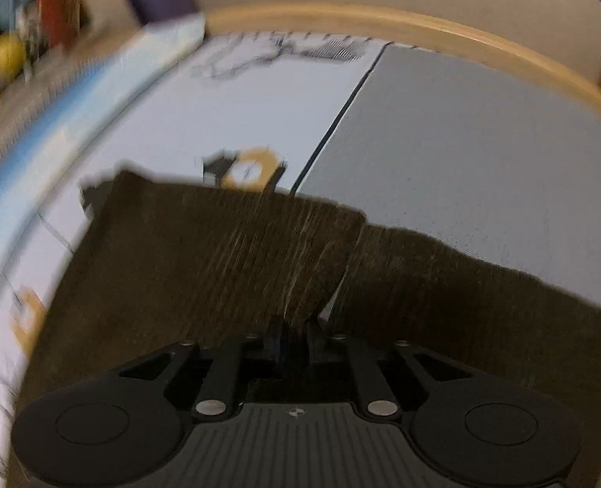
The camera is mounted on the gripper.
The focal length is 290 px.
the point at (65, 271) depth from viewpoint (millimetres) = 173
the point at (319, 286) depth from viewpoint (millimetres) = 140
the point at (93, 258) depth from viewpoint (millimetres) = 175
